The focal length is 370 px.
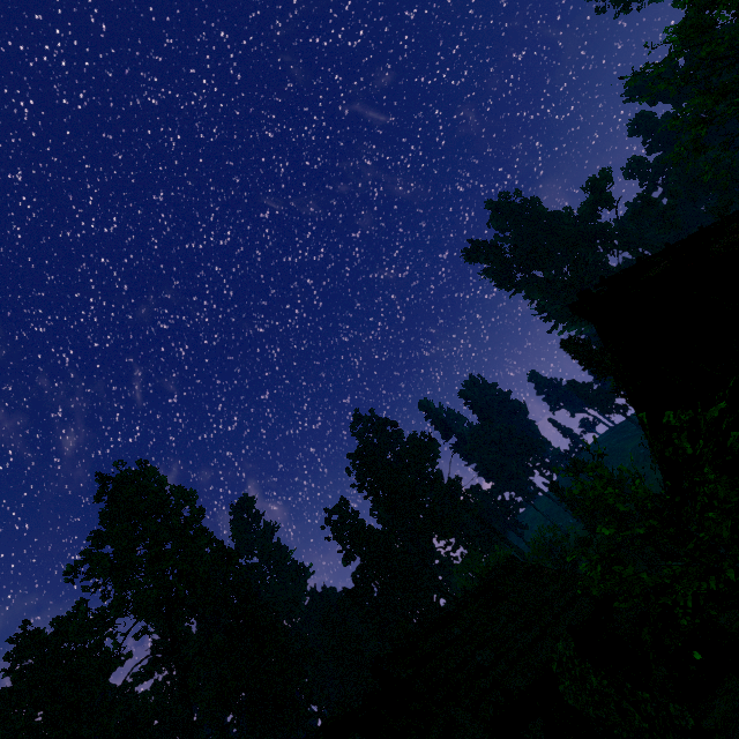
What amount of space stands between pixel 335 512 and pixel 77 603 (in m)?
36.5

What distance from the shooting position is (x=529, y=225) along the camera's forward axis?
258ft

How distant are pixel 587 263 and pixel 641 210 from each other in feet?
43.3

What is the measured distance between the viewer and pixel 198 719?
171 feet

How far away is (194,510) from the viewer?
52000 mm

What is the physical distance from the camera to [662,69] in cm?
1738

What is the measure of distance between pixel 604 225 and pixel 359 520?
245 feet

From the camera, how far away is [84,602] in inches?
1841

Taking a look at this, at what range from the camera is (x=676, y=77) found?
19.3 m

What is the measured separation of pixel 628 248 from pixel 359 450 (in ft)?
207

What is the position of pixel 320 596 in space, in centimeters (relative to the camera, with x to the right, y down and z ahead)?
(-976, 4513, 7350)

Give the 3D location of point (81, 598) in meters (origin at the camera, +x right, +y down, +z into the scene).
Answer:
(-36.43, 28.98, 46.72)

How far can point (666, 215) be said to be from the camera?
6550 centimetres

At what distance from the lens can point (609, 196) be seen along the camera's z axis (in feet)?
234

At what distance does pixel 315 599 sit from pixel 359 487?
1292 inches

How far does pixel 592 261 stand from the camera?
78.6 meters

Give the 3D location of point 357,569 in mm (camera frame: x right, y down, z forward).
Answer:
(-2046, 33802, 62344)
